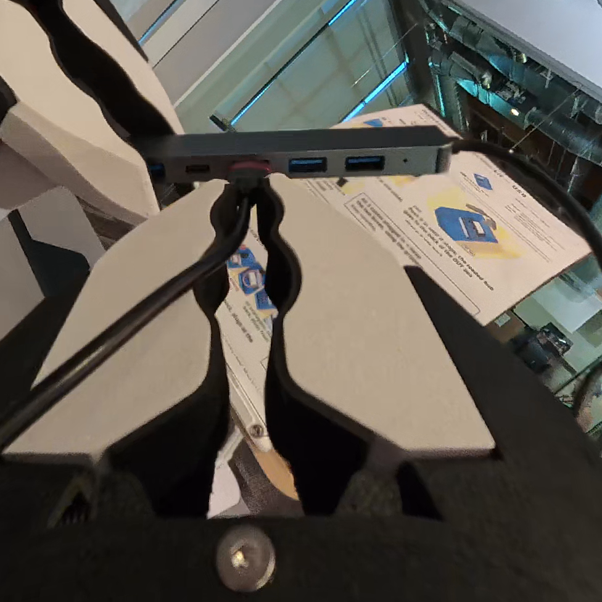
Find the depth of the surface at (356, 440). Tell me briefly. Roughly 71 mm.
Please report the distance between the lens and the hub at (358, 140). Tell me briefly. The camera is 162 mm from the hub at (358, 140).
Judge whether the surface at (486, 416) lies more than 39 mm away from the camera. Yes
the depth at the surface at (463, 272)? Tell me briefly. The depth is 520 mm.
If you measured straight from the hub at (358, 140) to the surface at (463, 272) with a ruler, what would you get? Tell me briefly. Estimated: 385 mm.
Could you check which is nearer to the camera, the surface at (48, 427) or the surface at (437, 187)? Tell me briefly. Should be the surface at (48, 427).
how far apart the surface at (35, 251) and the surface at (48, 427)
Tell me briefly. Around 625 mm, point to point.
